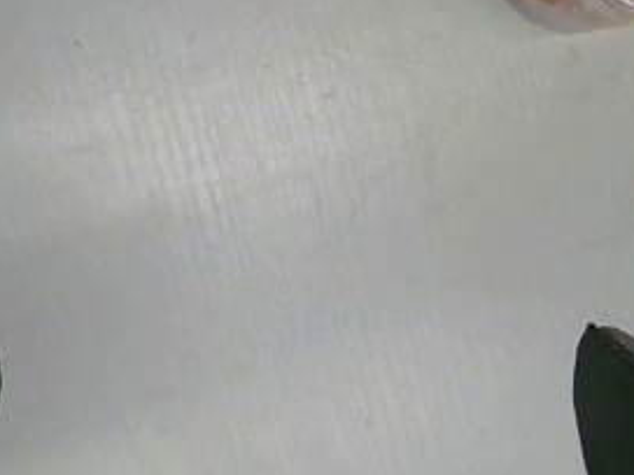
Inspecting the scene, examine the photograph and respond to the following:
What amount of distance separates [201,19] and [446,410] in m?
0.167

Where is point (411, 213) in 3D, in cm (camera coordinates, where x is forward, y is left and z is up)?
(36.7, -3.4, 0.9)

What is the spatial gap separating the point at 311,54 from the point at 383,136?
0.039 m

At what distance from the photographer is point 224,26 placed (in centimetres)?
34.0

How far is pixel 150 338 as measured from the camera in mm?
341

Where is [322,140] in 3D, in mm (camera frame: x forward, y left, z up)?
(354, -2, 34)

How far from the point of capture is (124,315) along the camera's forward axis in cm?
33.8

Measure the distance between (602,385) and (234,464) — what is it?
0.236 meters

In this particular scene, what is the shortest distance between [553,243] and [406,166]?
6.7cm

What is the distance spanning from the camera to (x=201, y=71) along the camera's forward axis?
0.339m

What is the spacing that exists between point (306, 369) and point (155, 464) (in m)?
0.062

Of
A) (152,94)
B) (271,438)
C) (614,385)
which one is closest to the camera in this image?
(614,385)

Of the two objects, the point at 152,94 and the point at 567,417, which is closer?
the point at 152,94

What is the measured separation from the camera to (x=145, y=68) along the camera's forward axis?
333 millimetres

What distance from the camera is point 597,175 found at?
1.280 feet

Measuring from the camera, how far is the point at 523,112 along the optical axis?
37.8 centimetres

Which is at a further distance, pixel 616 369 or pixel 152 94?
pixel 152 94

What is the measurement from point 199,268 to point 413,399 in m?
0.095

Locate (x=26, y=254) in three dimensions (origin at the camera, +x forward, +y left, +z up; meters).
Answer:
(0.326, 0.094, -0.006)

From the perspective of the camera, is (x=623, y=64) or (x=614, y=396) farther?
(x=623, y=64)

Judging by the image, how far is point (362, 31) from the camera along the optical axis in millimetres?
355

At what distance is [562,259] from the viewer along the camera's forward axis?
389 mm

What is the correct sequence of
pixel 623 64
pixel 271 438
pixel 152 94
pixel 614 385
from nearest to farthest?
pixel 614 385 < pixel 152 94 < pixel 271 438 < pixel 623 64
